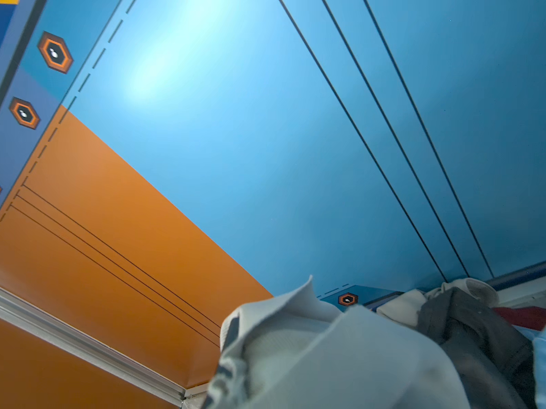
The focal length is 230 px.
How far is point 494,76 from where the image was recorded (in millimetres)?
315

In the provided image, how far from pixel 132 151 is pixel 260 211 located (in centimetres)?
24.1

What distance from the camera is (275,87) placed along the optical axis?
0.315 m

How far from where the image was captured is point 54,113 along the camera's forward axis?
12.70 inches

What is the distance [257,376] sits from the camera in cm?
6.7

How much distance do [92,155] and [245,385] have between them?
442 millimetres

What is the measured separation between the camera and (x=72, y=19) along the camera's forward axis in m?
0.262

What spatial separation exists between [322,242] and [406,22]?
1.092ft

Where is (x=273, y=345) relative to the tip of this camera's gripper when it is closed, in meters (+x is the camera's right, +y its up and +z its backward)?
(0.012, 0.001, 0.012)

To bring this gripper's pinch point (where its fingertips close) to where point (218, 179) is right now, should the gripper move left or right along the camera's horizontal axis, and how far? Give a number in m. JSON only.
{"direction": "left", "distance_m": 0.084}

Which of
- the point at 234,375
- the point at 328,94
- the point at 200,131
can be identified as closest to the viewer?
the point at 234,375

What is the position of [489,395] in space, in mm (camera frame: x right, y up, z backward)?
(263, -220, -322)

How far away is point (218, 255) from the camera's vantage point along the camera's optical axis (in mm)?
487

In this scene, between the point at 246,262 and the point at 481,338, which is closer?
the point at 481,338

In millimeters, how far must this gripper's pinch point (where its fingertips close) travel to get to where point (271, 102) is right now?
295

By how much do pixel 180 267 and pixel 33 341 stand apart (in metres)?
0.528

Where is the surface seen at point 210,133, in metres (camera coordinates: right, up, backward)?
(-0.099, 0.104, -0.347)

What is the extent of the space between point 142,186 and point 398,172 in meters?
0.435

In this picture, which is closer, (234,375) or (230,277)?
(234,375)

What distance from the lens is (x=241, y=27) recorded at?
0.908 ft

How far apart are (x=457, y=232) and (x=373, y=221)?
15.0 centimetres

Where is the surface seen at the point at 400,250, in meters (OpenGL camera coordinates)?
(0.242, -0.083, -0.477)

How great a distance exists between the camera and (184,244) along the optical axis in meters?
0.473

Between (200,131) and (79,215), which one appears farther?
(79,215)

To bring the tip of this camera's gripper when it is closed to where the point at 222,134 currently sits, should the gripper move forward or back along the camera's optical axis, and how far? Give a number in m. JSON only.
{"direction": "forward", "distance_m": 0.253}

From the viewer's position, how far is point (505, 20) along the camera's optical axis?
285mm

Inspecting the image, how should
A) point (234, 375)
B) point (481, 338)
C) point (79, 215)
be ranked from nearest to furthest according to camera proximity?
point (234, 375)
point (481, 338)
point (79, 215)
